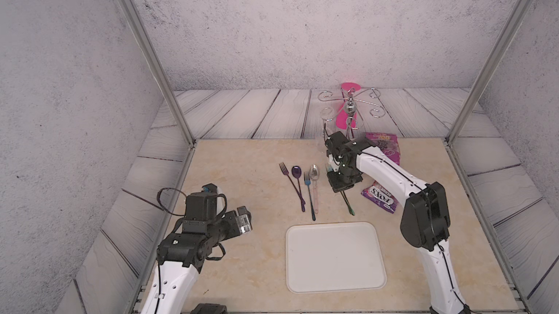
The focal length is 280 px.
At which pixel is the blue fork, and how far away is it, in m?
(307, 175), 1.100 m
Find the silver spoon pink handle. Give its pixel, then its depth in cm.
(314, 172), 109.3 cm
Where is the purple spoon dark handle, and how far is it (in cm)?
(296, 171), 110.9 cm
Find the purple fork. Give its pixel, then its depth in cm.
(283, 167), 112.9 cm
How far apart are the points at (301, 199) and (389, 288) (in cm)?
41.6
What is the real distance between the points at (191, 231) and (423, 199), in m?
0.48
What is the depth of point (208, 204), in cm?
58.9
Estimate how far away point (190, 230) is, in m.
0.57
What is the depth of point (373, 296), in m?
0.81
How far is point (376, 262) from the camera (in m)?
0.88
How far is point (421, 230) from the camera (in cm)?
57.1
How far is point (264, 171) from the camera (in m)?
1.13
